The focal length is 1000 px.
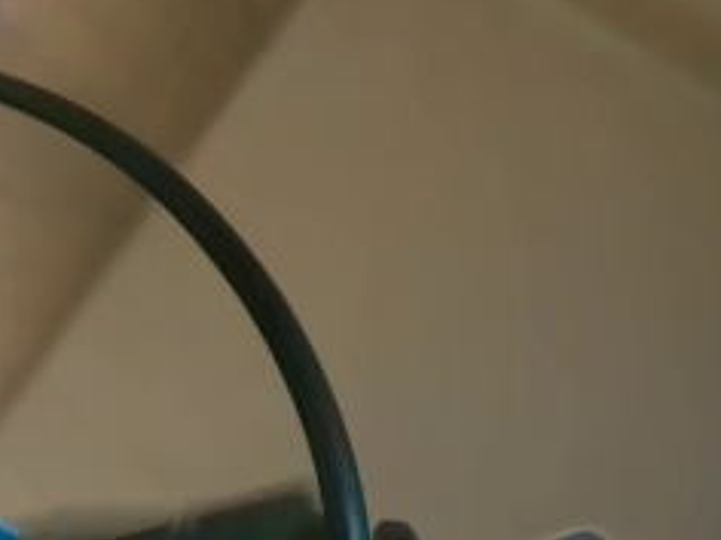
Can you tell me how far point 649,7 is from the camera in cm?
92.5

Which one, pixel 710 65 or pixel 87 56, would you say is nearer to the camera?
pixel 87 56

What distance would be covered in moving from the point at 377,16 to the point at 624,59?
260 millimetres

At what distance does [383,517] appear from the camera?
97.1cm

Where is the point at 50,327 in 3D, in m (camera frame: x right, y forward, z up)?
(-0.312, 1.001, -0.057)

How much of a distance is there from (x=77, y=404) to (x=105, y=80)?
0.38 meters

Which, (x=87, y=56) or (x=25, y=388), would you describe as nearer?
(x=87, y=56)

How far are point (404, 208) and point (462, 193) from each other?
61 millimetres

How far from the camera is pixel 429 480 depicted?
38.21 inches

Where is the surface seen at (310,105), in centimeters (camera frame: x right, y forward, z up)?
(-5.3, 103.3, 17.3)

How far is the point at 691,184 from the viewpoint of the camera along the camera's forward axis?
0.98m

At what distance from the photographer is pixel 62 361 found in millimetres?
1032

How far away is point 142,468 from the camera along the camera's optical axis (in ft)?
3.30

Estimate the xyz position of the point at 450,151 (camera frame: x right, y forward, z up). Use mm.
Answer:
(92, 1010, 123)

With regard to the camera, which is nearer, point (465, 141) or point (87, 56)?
point (87, 56)

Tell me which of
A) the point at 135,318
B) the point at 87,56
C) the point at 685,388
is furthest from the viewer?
the point at 135,318

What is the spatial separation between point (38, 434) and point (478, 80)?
581mm

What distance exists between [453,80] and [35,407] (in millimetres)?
548

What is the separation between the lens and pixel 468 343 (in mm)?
984

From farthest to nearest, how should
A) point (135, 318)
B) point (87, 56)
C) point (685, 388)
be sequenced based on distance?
1. point (135, 318)
2. point (685, 388)
3. point (87, 56)

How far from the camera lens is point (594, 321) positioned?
0.97 meters

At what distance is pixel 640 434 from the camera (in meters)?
0.96

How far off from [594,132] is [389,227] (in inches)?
8.99
